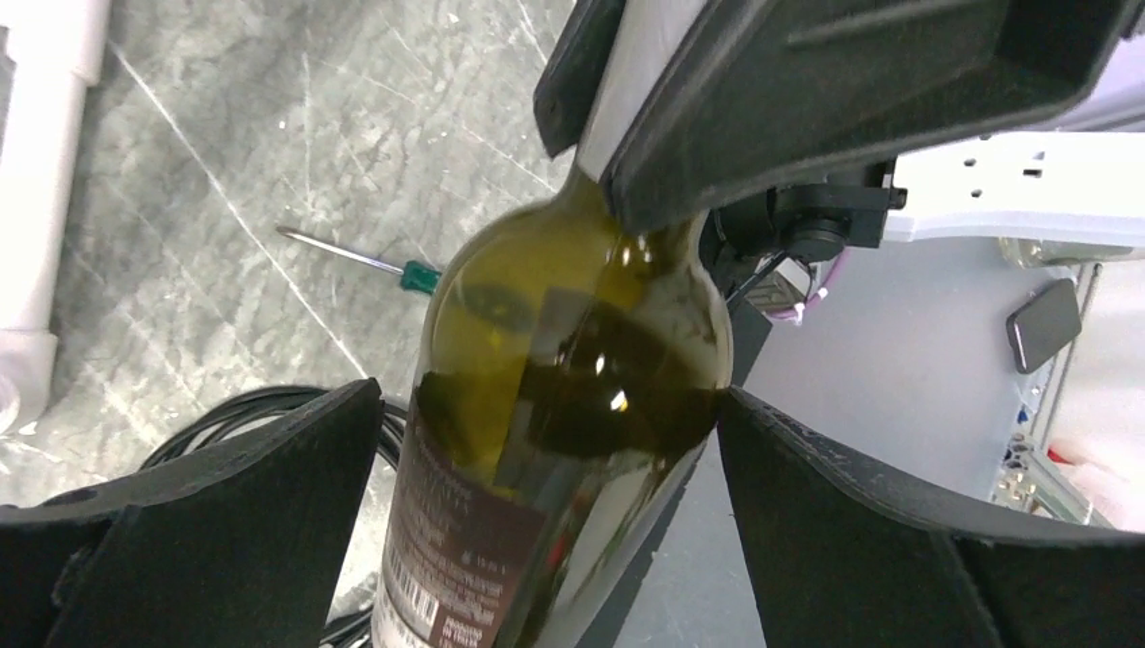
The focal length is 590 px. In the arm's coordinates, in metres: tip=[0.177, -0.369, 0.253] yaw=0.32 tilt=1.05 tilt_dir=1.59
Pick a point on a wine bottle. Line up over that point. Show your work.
Wine bottle: at (574, 363)
Where the gripper would land: (547, 396)
Error right in the picture ≈ -0.013 m (measured parallel to the ground, though from here the point appears right of the landing spot)
Error up in the picture ≈ 0.008 m
Picture right, in the arm's axes = (cos(yaw), sin(yaw)) = (cos(0.32), sin(0.32)) = (0.949, 0.315)
Picture up, in the arm's axes = (-sin(yaw), cos(yaw)) = (-0.315, 0.949)
Move = error right × picture right + error up × picture up = -0.013 × (0.949, 0.315) + 0.008 × (-0.315, 0.949) = (-0.015, 0.003) m
Goal = tip + move = (0.177, -0.369) + (-0.015, 0.003) = (0.162, -0.366) m
Distance to move = √((-0.015)² + 0.003²) = 0.015 m
Already lined up (within 0.02 m)? 0.015 < 0.02, so yes
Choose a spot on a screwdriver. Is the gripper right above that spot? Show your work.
Screwdriver: at (419, 276)
Where the gripper would land: (547, 396)
Error right in the picture ≈ 0.012 m (measured parallel to the ground, though from here the point appears left of the landing spot)
Error up in the picture ≈ 0.067 m
Picture right, in the arm's axes = (cos(yaw), sin(yaw)) = (cos(0.32), sin(0.32)) = (0.949, 0.315)
Picture up, in the arm's axes = (-sin(yaw), cos(yaw)) = (-0.315, 0.949)
Move = error right × picture right + error up × picture up = 0.012 × (0.949, 0.315) + 0.067 × (-0.315, 0.949) = (-0.010, 0.067) m
Goal = tip + move = (0.177, -0.369) + (-0.010, 0.067) = (0.167, -0.302) m
Distance to move = √((-0.010)² + 0.067²) = 0.068 m
Lined up (within 0.02 m)? 0.068 ≥ 0.02, so no
